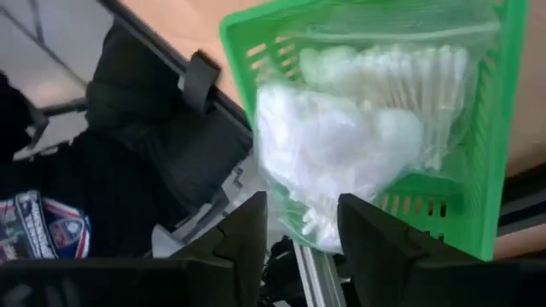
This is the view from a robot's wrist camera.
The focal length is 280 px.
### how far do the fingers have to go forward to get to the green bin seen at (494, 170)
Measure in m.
0.009m

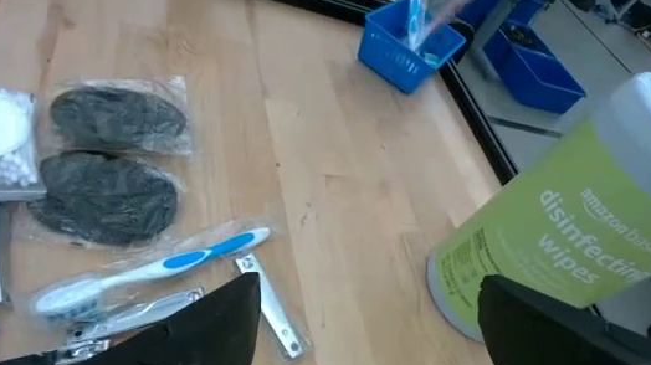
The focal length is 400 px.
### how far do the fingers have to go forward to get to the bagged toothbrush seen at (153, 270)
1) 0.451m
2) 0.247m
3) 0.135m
3

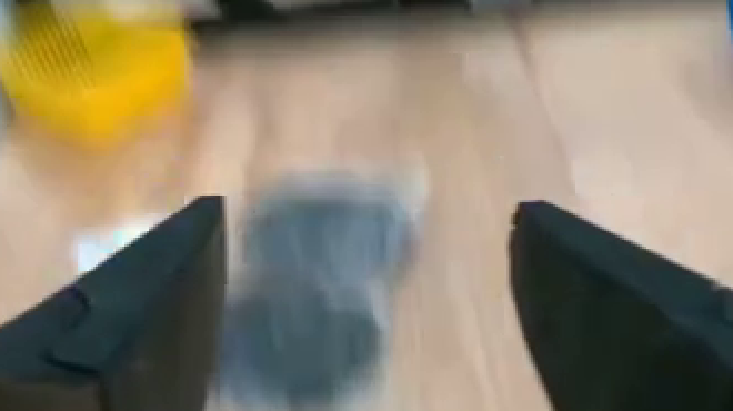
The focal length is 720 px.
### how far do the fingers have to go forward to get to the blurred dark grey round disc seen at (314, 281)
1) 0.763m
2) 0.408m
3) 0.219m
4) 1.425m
3

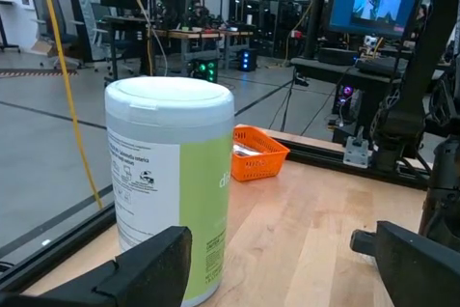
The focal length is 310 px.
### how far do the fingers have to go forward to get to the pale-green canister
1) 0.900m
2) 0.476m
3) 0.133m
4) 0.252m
3

